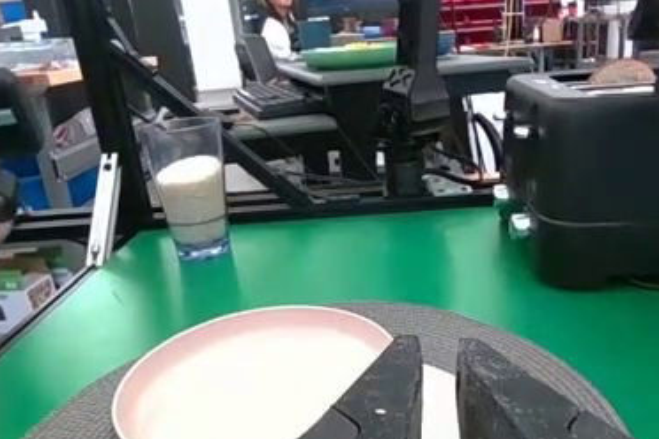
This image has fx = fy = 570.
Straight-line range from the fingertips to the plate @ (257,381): 13.3 inches.
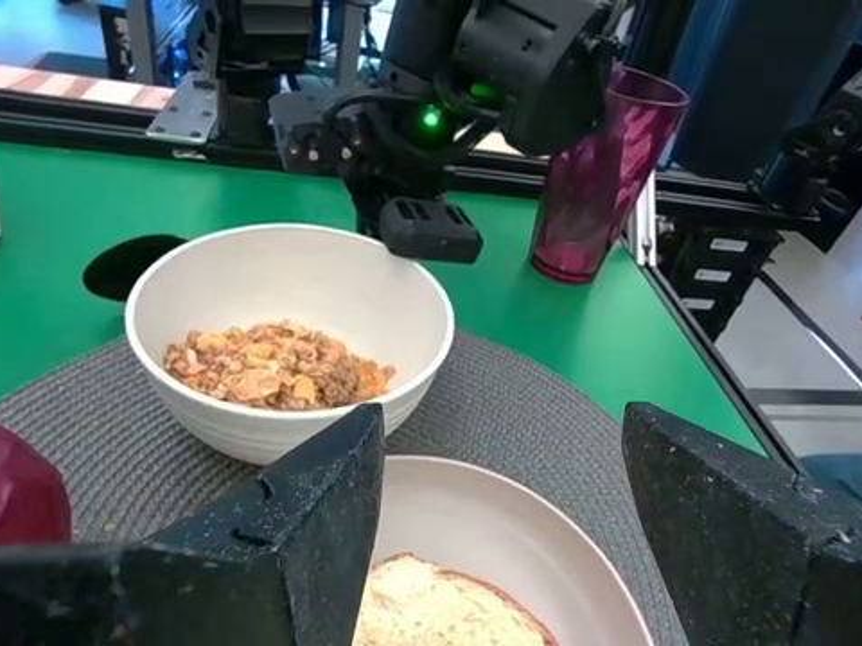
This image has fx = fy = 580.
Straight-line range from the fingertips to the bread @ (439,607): 6.0 inches.
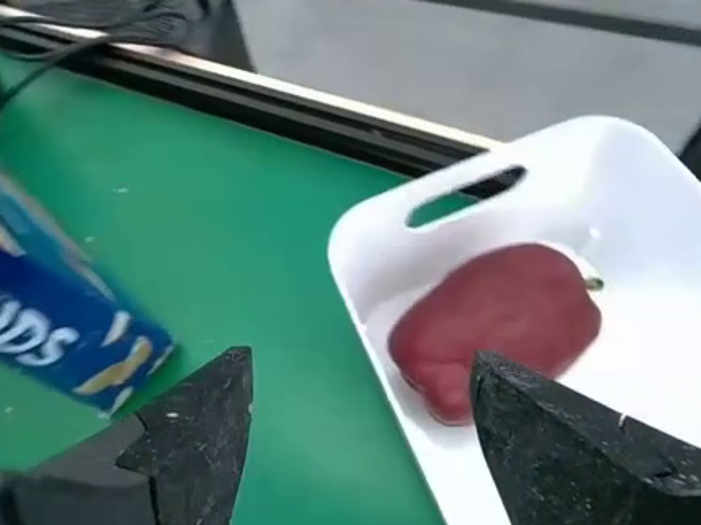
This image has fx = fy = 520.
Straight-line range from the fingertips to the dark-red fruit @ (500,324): 4.9 inches.
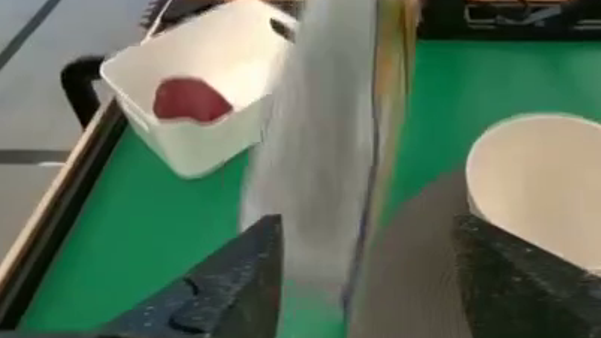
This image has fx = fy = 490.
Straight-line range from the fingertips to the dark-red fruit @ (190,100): 15.3 inches.
